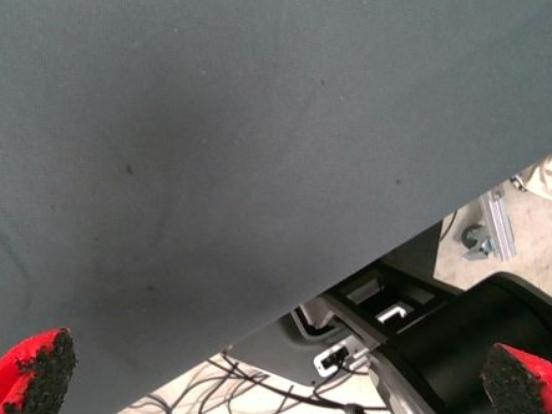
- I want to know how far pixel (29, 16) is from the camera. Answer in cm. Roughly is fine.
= 14
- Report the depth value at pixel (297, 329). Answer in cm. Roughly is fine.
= 91
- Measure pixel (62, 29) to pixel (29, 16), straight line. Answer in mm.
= 10
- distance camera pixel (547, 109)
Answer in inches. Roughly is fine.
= 9
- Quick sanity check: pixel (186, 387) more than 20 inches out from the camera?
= yes
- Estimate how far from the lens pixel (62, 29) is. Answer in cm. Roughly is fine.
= 14
